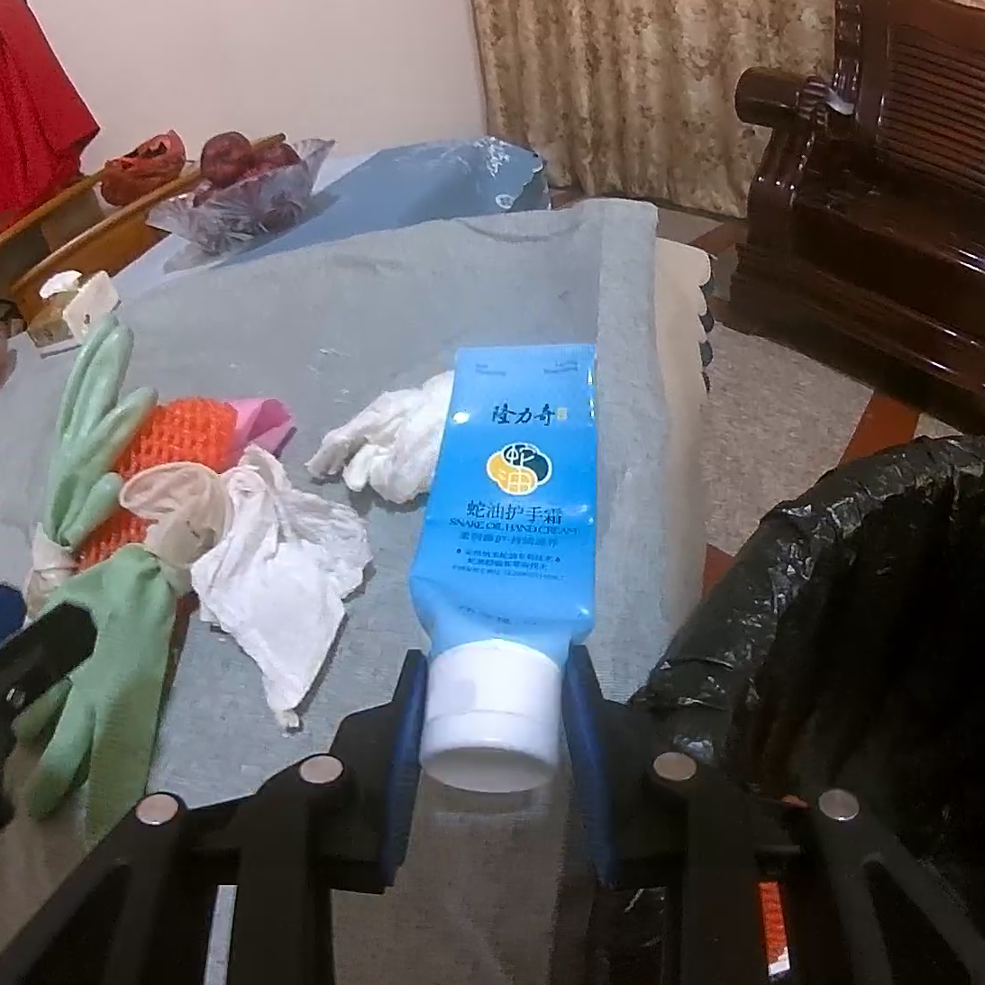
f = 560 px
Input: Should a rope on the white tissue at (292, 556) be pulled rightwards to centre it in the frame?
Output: yes
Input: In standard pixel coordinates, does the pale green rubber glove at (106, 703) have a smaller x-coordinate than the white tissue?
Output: yes
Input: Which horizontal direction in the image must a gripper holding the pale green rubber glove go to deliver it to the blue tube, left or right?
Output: right
